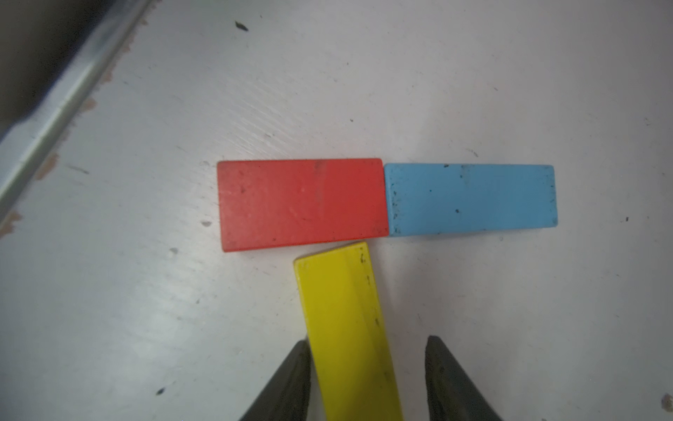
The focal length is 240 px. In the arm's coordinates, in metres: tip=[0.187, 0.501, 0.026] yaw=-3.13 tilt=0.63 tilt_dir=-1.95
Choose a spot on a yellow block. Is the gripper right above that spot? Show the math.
Yellow block: at (342, 309)
Spot straight below the gripper: (361, 354)
Error right in the picture: about -0.009 m
Error up in the picture: about 0.017 m
Picture right, in the arm's axes = (cos(yaw), sin(yaw)) = (cos(-3.13), sin(-3.13)) = (-1.000, -0.012)
Picture up, in the arm's axes = (-sin(yaw), cos(yaw)) = (0.012, -1.000)
Move = error right * picture right + error up * picture up = -0.009 * (-1.000, -0.012) + 0.017 * (0.012, -1.000) = (0.009, -0.017) m
Goal = tip + move = (0.187, 0.501) + (0.009, -0.017) = (0.196, 0.484) m
Distance to move = sqrt(0.009^2 + (-0.017)^2) = 0.019 m
Lined up (within 0.02 m)? 0.019 < 0.02, so yes
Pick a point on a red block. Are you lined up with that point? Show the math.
Red block: at (301, 204)
Spot straight below the gripper: (361, 354)
Error right in the picture: about -0.025 m
Error up in the picture: about 0.053 m
Picture right, in the arm's axes = (cos(yaw), sin(yaw)) = (cos(-3.13), sin(-3.13)) = (-1.000, -0.012)
Picture up, in the arm's axes = (-sin(yaw), cos(yaw)) = (0.012, -1.000)
Move = error right * picture right + error up * picture up = -0.025 * (-1.000, -0.012) + 0.053 * (0.012, -1.000) = (0.026, -0.053) m
Goal = tip + move = (0.187, 0.501) + (0.026, -0.053) = (0.213, 0.448) m
Distance to move = sqrt(0.026^2 + (-0.053)^2) = 0.059 m
Lined up (within 0.02 m)? 0.059 >= 0.02, so no
